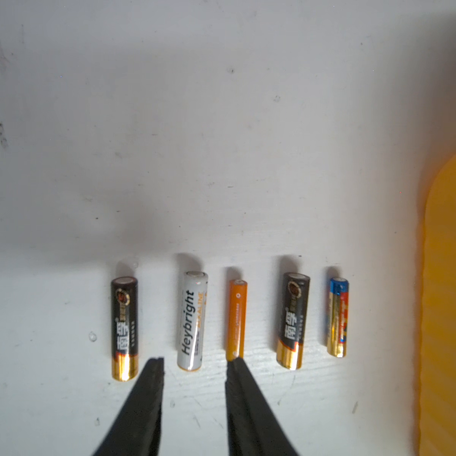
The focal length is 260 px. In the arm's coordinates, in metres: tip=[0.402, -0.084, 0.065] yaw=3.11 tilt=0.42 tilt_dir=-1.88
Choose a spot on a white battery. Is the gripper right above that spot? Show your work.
White battery: at (192, 320)
Going straight down, the gripper lands at: (189, 321)
Offset right in the picture ~ 0.001 m
Offset up in the picture ~ 0.000 m
Picture right, in the arm's axes = (cos(yaw), sin(yaw)) = (cos(3.11), sin(3.11)) = (-1.000, 0.032)
Picture up, in the arm's axes = (-sin(yaw), cos(yaw)) = (-0.032, -1.000)
Move = offset right * picture right + offset up * picture up = 0.001 * (-1.000, 0.032) + 0.000 * (-0.032, -1.000) = (-0.001, 0.000) m
New position = tip + move = (0.402, -0.084) + (-0.001, 0.000) = (0.401, -0.084) m
Length of the move = sqrt((-0.001)**2 + 0.000**2) = 0.001 m
Lined up (within 0.02 m)? 0.001 < 0.02, so yes
